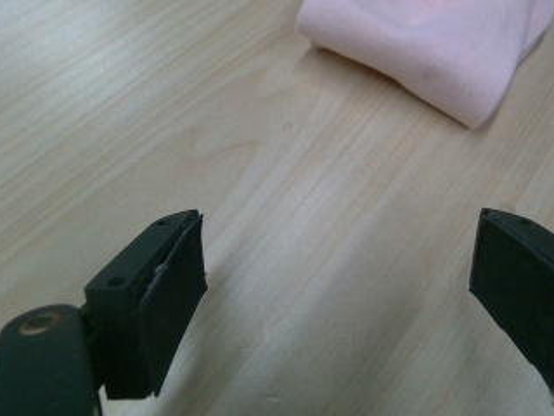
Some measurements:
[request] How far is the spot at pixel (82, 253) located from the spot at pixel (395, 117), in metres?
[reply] Estimated: 0.124 m.
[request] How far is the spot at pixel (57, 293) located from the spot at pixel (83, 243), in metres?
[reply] Estimated: 0.017 m.
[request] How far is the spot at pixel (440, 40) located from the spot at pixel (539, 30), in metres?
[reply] Estimated: 0.068 m.
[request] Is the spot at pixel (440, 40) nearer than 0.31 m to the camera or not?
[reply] Yes
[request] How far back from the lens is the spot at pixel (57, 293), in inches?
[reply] Around 4.7 in.
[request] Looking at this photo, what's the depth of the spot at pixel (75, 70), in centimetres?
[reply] I'd estimate 15.8 cm.
